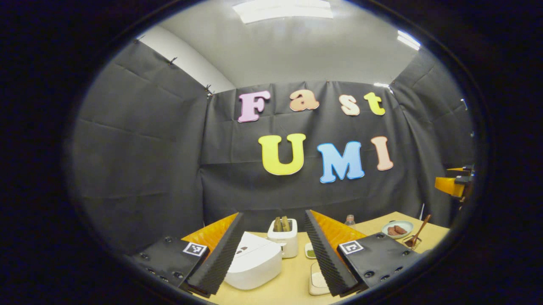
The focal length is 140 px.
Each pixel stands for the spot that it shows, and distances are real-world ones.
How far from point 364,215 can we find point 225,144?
4.174ft

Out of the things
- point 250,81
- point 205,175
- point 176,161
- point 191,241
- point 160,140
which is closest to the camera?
point 191,241

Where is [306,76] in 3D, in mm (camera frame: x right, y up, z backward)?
(758, 2041, -2580)

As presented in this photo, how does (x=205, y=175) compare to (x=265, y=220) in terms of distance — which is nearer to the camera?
(x=265, y=220)

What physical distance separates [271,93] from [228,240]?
129.5cm

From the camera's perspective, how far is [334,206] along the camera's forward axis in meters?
0.809

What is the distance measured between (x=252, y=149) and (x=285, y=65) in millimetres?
2600

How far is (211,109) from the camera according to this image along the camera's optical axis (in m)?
1.226

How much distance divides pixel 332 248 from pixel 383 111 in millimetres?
1416

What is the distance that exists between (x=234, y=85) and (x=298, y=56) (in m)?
2.089

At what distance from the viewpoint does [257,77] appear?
9.500ft

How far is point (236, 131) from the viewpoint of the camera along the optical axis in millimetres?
1091

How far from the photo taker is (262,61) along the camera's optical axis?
234.2 centimetres

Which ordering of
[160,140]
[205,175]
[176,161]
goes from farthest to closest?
[205,175] → [176,161] → [160,140]

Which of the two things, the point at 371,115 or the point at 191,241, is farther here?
the point at 371,115

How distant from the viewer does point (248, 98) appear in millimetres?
1186

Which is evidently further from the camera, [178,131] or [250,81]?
[250,81]

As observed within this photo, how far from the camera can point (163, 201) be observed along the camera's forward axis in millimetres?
623

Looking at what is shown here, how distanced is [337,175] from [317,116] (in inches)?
21.36

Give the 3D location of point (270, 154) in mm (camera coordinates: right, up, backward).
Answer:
(-20, -5, -976)

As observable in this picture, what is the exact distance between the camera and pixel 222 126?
1138mm

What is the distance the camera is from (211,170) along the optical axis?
3.321ft

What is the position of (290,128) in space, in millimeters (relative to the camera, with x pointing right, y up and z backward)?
(132, 228, -1014)
